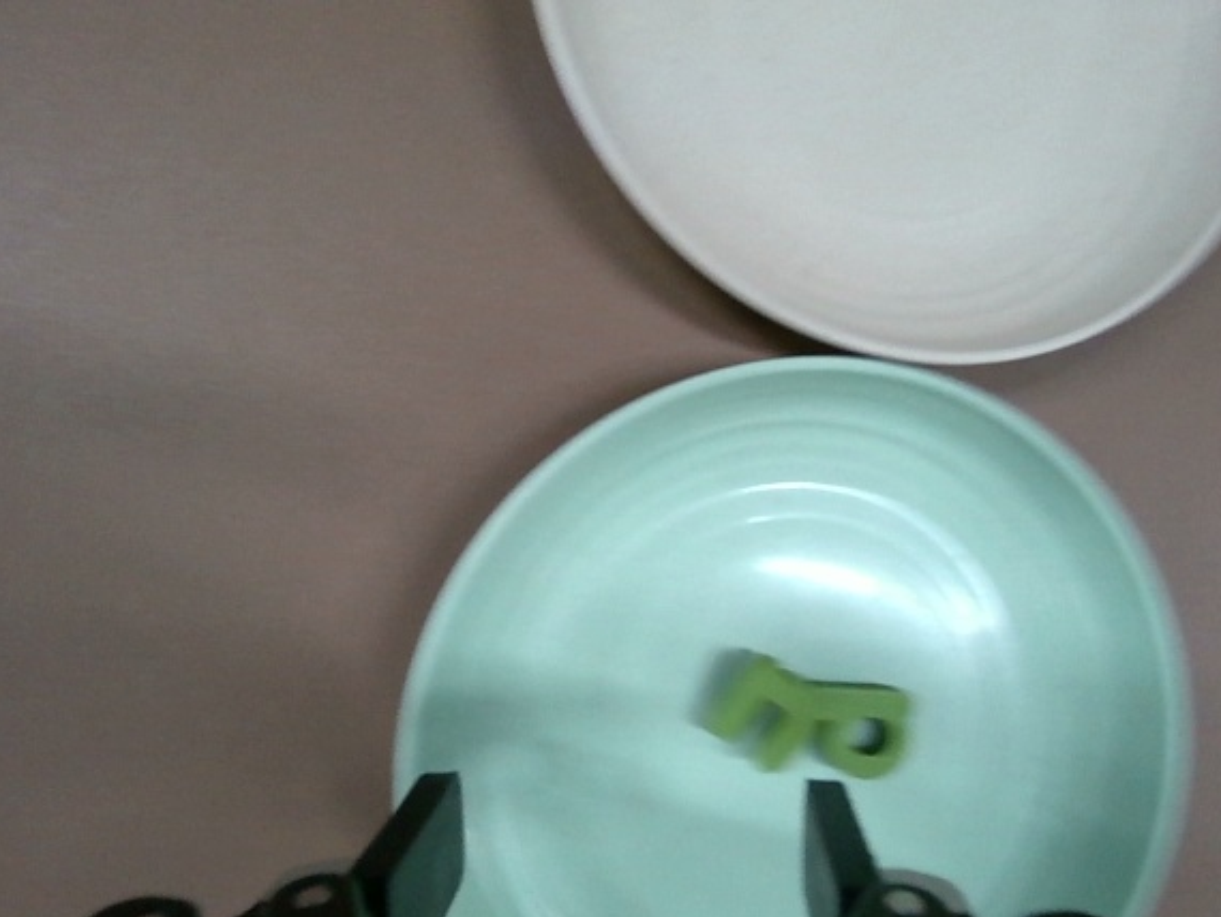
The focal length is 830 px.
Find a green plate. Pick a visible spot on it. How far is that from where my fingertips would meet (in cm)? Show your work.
Where the fingertips would meet: at (631, 837), depth ~ 16.4 cm
Green plate: at (637, 622), depth ~ 21.4 cm
Forward = object depth - fingertip depth = 21.4 - 16.4 = 5.0 cm
Right of the fingertips ~ -0.2 cm
Down from the fingertips ~ -3.7 cm
Total distance = sqrt(forward**2 + right**2 + down**2) = sqrt(5.0**2 + (-0.2)**2 + (-3.7)**2) = 6.2 cm
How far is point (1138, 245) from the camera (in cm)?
21.4
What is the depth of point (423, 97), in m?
0.204
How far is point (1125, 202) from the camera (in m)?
0.219
